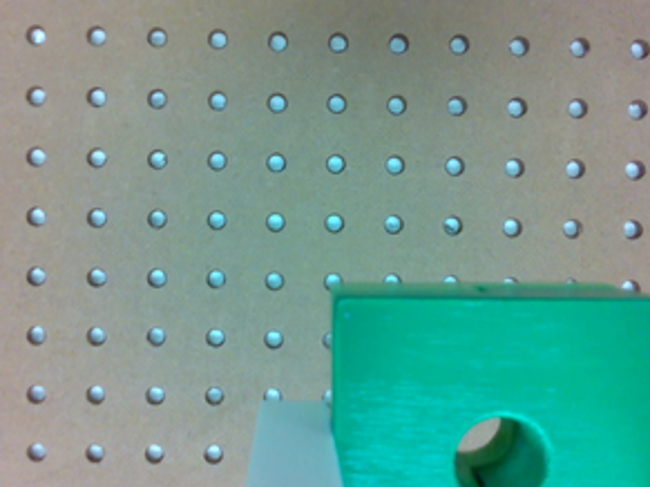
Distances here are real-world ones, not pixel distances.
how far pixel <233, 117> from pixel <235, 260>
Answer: 61 millimeters
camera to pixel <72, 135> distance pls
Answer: 289 millimeters
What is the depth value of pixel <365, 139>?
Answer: 291 millimeters
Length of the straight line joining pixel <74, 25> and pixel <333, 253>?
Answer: 144 millimeters
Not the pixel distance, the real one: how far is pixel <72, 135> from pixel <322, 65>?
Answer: 109 millimeters
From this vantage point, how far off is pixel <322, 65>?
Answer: 289 millimeters
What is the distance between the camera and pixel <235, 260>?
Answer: 292 millimeters
